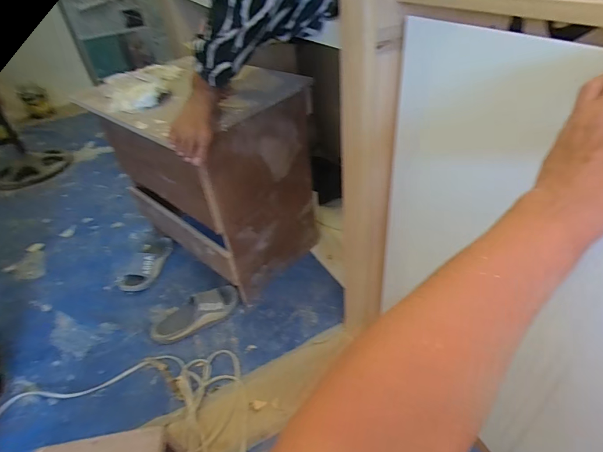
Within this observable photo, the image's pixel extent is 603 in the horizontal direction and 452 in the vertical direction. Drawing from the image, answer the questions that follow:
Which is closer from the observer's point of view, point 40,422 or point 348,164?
point 348,164

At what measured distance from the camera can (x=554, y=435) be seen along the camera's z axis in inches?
22.93

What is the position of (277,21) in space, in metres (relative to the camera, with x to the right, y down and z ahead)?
(-0.044, -0.374, 0.658)

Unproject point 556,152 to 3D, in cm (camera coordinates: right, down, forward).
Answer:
(21.8, -6.2, 30.8)

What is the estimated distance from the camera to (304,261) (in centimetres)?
131.8

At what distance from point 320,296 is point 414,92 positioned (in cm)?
73.5

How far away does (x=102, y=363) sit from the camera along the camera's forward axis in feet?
3.42

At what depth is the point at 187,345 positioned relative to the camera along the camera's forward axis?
109.2 centimetres

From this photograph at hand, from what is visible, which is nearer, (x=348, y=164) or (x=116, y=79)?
(x=348, y=164)

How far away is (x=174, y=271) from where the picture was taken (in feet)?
4.39

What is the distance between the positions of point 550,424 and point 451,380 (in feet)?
1.72

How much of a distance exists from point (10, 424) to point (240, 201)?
0.80m

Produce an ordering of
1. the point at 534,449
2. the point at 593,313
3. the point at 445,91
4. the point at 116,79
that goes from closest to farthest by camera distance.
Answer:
1. the point at 593,313
2. the point at 445,91
3. the point at 534,449
4. the point at 116,79

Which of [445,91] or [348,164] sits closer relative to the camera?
[445,91]

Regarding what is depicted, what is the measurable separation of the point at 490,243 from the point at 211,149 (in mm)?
704

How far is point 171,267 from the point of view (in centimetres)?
134.6

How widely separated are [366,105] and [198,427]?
2.727ft

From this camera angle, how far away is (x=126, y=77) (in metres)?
1.22

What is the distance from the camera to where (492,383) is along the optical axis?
0.24m

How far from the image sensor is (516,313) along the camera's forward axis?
0.823 ft

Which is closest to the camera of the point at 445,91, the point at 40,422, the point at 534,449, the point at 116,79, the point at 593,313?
the point at 593,313

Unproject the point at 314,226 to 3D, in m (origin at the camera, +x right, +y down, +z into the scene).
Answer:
(0.048, 0.001, 1.325)

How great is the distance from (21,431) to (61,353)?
23.2 centimetres
